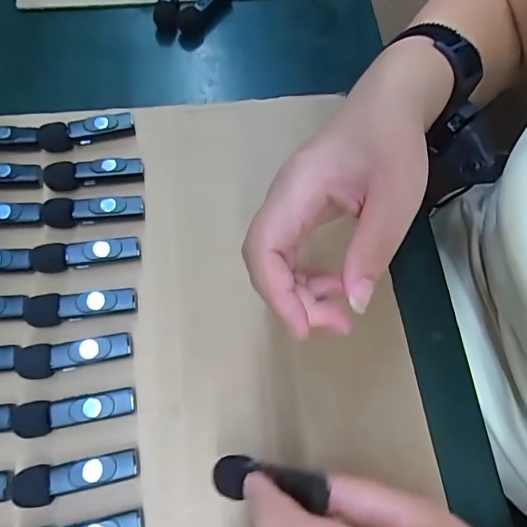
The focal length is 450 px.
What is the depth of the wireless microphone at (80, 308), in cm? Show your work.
Edge pixels: (23, 313), (137, 301)
Physical size parallel to the image plane ~ 7.1 cm
Size in the image = sqrt((137 - 23)**2 + (313 - 301)**2) = 115 px
Depth = focal length * physical size / size in the image = 450 * 7.1 / 115 = 27.8 cm
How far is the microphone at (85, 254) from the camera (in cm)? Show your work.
Edge pixels: (30, 260), (140, 247)
Physical size parallel to the image plane ~ 7.1 cm
Size in the image = sqrt((140 - 30)**2 + (260 - 247)**2) = 111 px
Depth = focal length * physical size / size in the image = 450 * 7.1 / 111 = 28.8 cm
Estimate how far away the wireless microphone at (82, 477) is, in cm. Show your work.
Edge pixels: (10, 491), (139, 465)
Physical size parallel to the image plane ~ 7.2 cm
Size in the image = sqrt((139 - 10)**2 + (491 - 465)**2) = 132 px
Depth = focal length * physical size / size in the image = 450 * 7.2 / 132 = 24.5 cm
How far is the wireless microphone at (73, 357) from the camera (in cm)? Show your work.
Edge pixels: (14, 365), (133, 349)
Physical size parallel to the image plane ~ 7.1 cm
Size in the image = sqrt((133 - 14)**2 + (365 - 349)**2) = 120 px
Depth = focal length * physical size / size in the image = 450 * 7.1 / 120 = 26.6 cm
